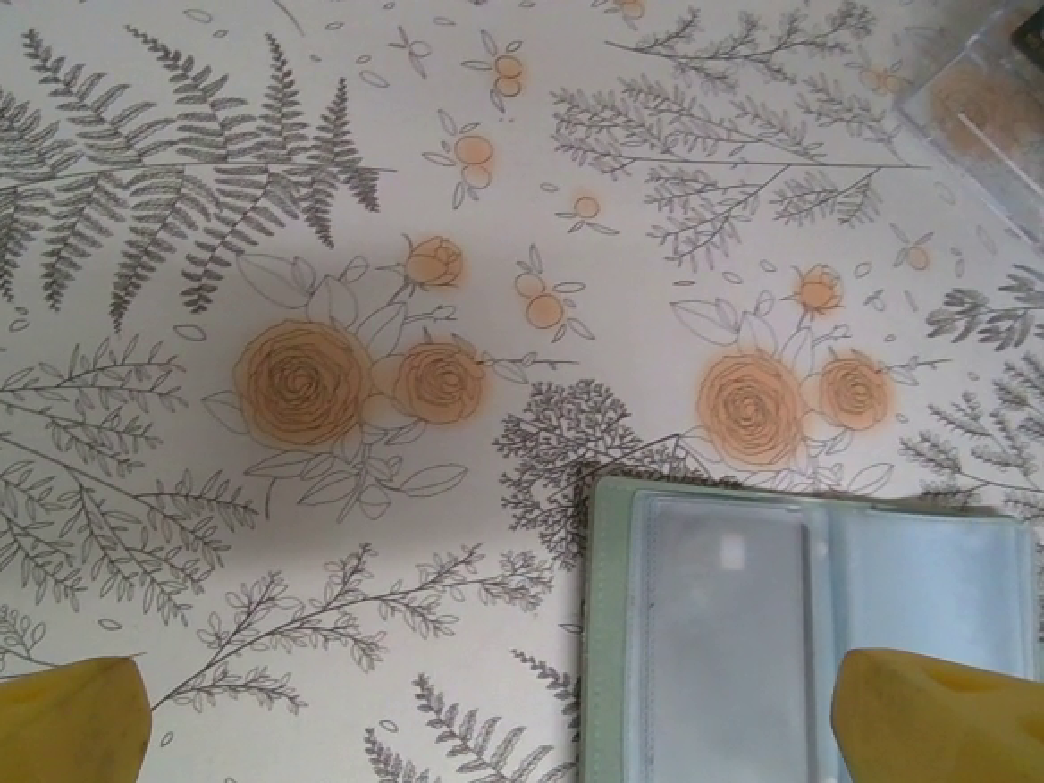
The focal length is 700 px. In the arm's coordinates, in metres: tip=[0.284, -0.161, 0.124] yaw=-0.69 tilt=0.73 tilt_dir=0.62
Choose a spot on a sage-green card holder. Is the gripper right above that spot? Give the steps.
Sage-green card holder: pixel (732, 597)
Going straight down, the gripper lands at: (405, 644)
Error right in the image ≈ 0.098 m
Error up in the image ≈ 0.011 m
Image right, in the arm's axes = (cos(yaw), sin(yaw)) = (cos(-0.69), sin(-0.69)) = (0.771, -0.637)
Image up, in the arm's axes = (-sin(yaw), cos(yaw)) = (0.637, 0.771)
Move = error right · image right + error up · image up = 0.098 · (0.771, -0.637) + 0.011 · (0.637, 0.771) = (0.083, -0.054) m
Target = tip + move = (0.284, -0.161) + (0.083, -0.054) = (0.367, -0.215) m
Length of the move = √(0.083² + (-0.054)²) = 0.099 m
Lined up (within 0.02 m)? 0.099 ≥ 0.02, so no
